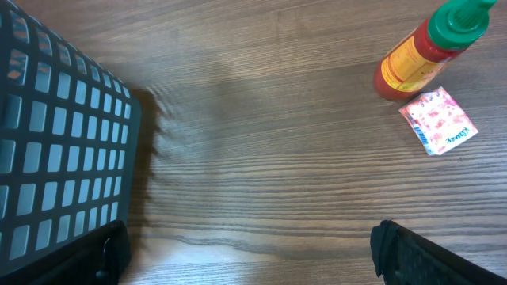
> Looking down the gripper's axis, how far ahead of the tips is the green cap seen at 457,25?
16 cm
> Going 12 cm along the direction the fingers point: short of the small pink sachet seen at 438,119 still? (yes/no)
yes
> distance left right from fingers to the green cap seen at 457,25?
17 cm right
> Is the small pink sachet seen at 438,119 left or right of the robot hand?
right
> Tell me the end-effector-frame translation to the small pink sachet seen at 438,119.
23 cm right, 4 cm down and 23 cm forward
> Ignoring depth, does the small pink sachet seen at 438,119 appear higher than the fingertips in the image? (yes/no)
yes
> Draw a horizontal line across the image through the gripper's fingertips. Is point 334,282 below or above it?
below
